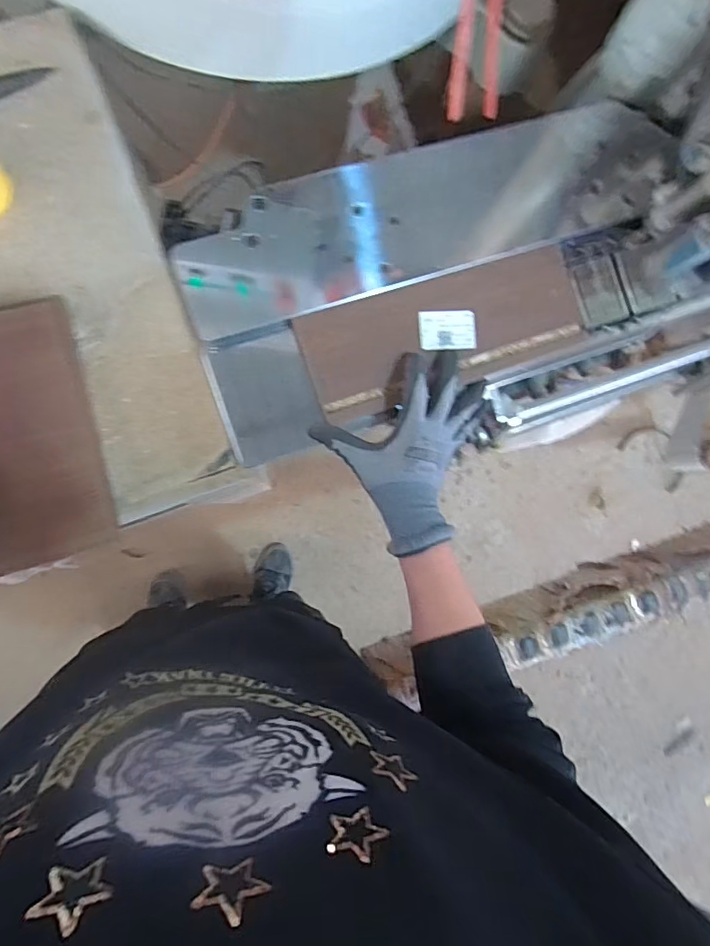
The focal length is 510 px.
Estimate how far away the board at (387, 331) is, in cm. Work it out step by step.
Edge pixels: (308, 372), (572, 284)
Actual size ≈ 30.2 cm
Size in pixels = √((572 - 308)² + (372 - 284)²) = 278 px
Distance = focal length × actual size / size in pixels = 510 × 30.2 / 278 = 55.4 cm
